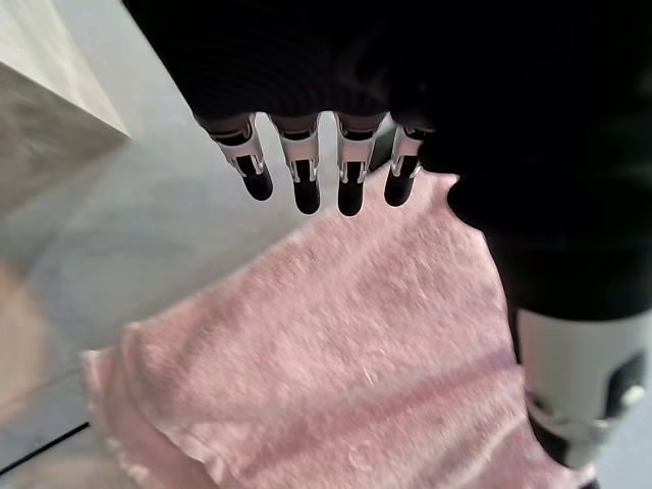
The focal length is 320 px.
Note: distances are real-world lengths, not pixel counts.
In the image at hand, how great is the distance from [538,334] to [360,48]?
6.8cm

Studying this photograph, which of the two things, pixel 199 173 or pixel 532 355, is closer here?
pixel 532 355

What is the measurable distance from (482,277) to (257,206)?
0.23 meters

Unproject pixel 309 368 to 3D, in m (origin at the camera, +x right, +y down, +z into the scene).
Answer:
(-0.022, 0.096, 0.292)

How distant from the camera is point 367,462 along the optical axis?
305 mm

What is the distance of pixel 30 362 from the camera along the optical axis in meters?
0.33

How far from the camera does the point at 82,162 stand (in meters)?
0.31

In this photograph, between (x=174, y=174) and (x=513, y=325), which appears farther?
(x=174, y=174)

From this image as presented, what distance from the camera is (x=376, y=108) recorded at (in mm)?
90

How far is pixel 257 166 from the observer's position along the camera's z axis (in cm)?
16.5

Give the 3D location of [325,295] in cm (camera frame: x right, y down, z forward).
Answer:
(-0.7, 3.0, 29.3)

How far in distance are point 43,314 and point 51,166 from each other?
14.7cm

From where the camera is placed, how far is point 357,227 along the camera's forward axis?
0.29 m

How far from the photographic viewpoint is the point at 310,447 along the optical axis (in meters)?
0.30

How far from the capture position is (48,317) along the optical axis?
1.064 ft

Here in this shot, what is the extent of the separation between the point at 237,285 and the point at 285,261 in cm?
4.7

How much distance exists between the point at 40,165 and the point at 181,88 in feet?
1.04

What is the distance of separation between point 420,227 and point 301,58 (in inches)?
9.43

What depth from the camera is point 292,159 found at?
174 millimetres

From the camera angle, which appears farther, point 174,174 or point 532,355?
point 174,174

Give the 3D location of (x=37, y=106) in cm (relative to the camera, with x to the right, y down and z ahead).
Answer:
(-21.0, -11.1, 22.5)
